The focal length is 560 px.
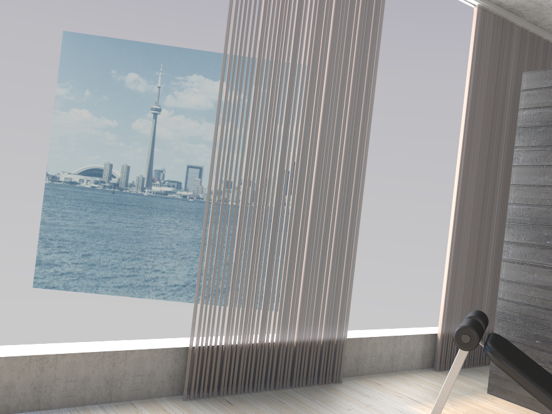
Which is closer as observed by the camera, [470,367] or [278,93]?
[278,93]

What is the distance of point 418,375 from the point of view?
3.90 meters

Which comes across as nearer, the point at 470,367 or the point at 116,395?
the point at 116,395

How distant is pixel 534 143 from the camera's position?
3.55 metres

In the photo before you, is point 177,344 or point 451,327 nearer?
point 177,344

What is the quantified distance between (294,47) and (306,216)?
98cm

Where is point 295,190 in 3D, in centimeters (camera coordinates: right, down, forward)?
(11, -9, 323)

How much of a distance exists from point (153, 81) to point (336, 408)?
31.3 meters

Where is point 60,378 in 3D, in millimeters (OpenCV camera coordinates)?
(-1011, 806, 2631)

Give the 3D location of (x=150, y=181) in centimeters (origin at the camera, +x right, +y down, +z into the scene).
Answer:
(-723, -148, 3226)

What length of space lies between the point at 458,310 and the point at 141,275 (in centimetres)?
2970

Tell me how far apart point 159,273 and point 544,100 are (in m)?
30.4

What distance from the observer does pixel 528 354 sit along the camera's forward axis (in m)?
3.44

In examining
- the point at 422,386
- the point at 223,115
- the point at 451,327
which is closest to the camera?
the point at 223,115

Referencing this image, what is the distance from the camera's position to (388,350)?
3.87 m

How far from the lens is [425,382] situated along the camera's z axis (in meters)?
3.75

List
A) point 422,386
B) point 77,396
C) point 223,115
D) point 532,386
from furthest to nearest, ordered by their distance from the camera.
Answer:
point 422,386
point 223,115
point 77,396
point 532,386

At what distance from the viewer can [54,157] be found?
31.9m

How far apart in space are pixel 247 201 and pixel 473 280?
2.16 metres

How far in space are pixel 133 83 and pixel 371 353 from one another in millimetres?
30812

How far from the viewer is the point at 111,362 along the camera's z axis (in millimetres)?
2763

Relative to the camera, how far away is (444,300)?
4.06 m

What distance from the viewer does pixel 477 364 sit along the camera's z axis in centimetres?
433
